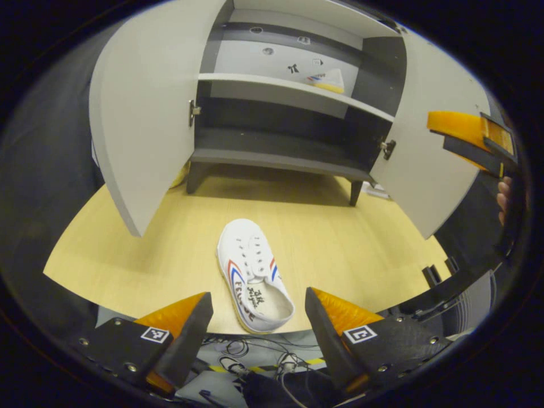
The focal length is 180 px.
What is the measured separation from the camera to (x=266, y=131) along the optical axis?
0.609 metres

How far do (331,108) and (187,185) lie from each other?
1.957 ft

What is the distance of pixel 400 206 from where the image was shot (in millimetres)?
347

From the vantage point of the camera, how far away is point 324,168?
420 millimetres

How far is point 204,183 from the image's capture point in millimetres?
485

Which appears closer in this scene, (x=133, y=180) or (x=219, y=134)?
(x=133, y=180)

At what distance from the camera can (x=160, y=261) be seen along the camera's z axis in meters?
0.273

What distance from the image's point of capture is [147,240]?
30.0 centimetres

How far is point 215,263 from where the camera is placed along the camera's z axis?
0.303m

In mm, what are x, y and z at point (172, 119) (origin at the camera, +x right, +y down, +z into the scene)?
(-149, -147, 217)

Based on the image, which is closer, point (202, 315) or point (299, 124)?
point (202, 315)

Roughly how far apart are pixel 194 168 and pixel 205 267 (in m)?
0.261

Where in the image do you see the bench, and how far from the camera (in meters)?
(134, 260), 0.255 meters

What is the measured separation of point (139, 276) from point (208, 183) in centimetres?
33.5

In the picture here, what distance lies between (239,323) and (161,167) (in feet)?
0.959

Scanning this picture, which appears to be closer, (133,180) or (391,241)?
(133,180)

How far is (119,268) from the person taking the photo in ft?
0.751

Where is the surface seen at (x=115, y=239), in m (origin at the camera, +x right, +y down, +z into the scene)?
(-0.335, 0.089, 0.274)
